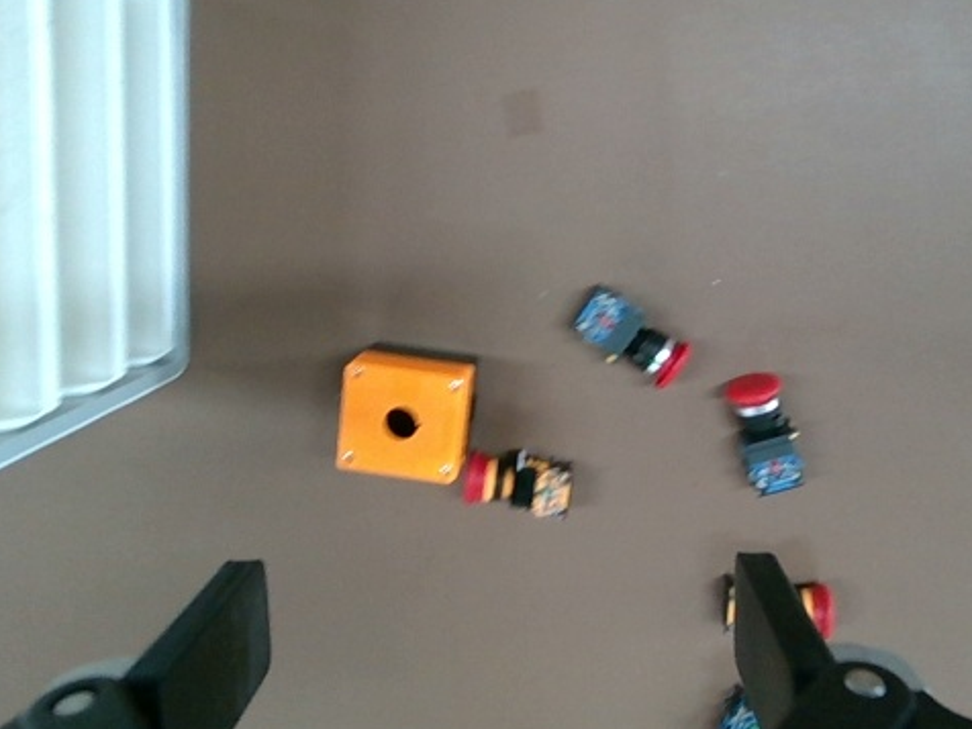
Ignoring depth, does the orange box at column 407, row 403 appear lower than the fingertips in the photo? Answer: No.
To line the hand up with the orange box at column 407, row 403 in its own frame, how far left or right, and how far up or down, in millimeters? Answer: 86 mm left, then 51 mm down.
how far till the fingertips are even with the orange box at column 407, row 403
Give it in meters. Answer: 0.341 m forward.
